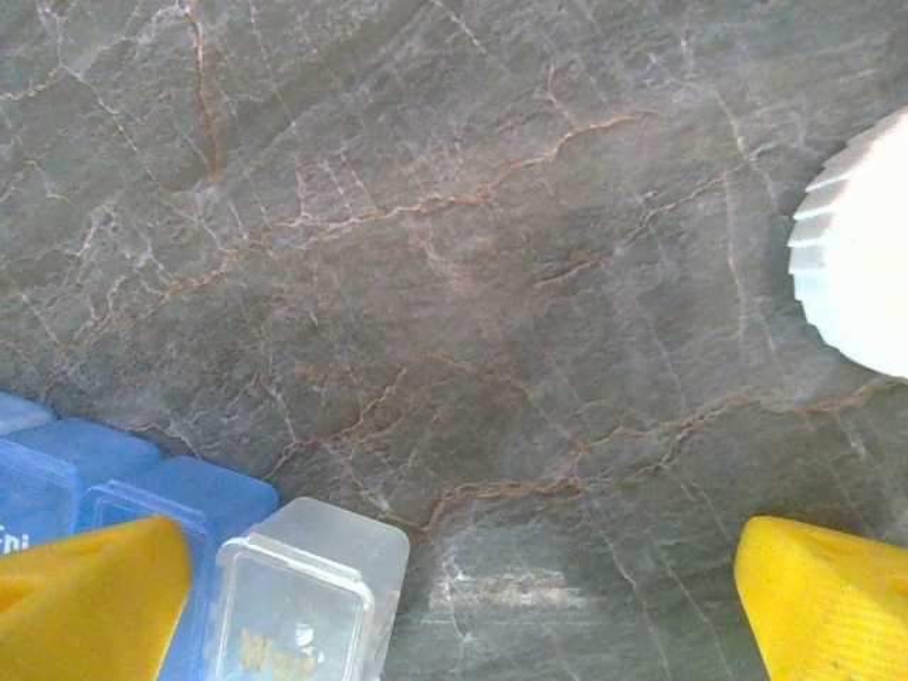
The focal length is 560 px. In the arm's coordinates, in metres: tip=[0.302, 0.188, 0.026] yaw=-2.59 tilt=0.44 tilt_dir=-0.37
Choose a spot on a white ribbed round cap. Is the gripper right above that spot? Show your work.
White ribbed round cap: pixel (859, 271)
Where the gripper would land: (478, 515)
Error right in the image ≈ 0.055 m
Error up in the image ≈ 0.046 m
Image right, in the arm's axes = (cos(yaw), sin(yaw)) = (cos(-2.59), sin(-2.59)) = (-0.852, -0.524)
Image up, in the arm's axes = (-sin(yaw), cos(yaw)) = (0.524, -0.852)
Move = error right × image right + error up × image up = 0.055 × (-0.852, -0.524) + 0.046 × (0.524, -0.852) = (-0.023, -0.068) m
New position = tip + move = (0.302, 0.188) + (-0.023, -0.068) = (0.279, 0.120) m
Distance to move = √((-0.023)² + (-0.068)²) = 0.072 m
Lined up (within 0.02 m)? 0.072 ≥ 0.02, so no
